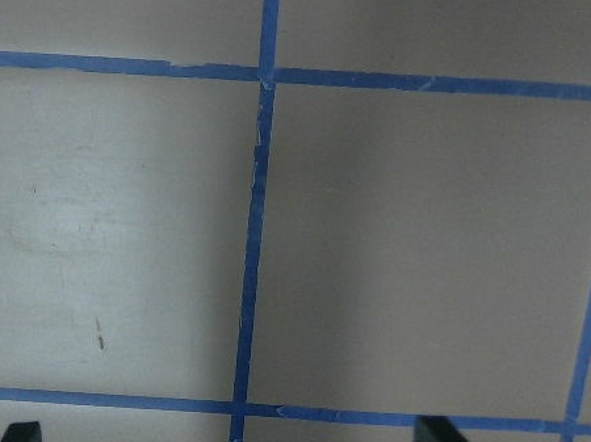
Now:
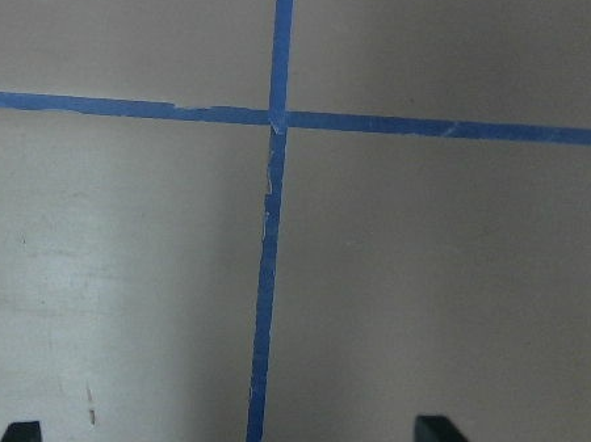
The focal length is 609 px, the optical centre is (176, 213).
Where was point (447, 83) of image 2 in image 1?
[426, 39]
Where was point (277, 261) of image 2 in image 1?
[265, 206]
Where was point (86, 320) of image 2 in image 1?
[93, 260]
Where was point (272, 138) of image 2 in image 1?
[261, 93]
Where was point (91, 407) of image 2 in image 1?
[99, 334]
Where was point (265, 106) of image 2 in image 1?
[255, 64]
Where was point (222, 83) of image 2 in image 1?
[215, 41]
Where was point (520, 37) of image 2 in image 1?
out of view
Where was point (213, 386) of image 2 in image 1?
[207, 316]
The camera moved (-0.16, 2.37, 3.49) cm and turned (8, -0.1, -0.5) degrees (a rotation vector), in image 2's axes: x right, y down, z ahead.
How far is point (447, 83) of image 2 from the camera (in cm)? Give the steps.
Match in image 1: (426, 39)
Lens distortion: small
Corrected for the turn = (426, 39) rotated by (-8, 0.1, 0.5) degrees = (421, 130)
Disparity in y = 130 - 83 = 47 px
Pixels from centre = 130 - 213 = -83 px
Depth = (focal length × move down - pixels from centre × move ahead) / disparity = (609 × 2.37 - (-83) × 3.49) / 47 = (1443.33 - (-289.67)) / 47 = 1733 / 47 = 36.9 cm
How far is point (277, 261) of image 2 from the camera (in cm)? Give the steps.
Match in image 1: (265, 206)
Lens distortion: small
Corrected for the turn = (265, 206) rotated by (-8, 0.1, 0.5) degrees = (267, 292)
Disparity in y = 292 - 261 = 31 px
Pixels from centre = 292 - 213 = 79 px
Depth = (focal length × move down - pixels from centre × move ahead) / disparity = (609 × 2.37 - 79 × 3.49) / 31 = (1443.33 - 275.71) / 31 = 1167.62 / 31 = 37.7 cm
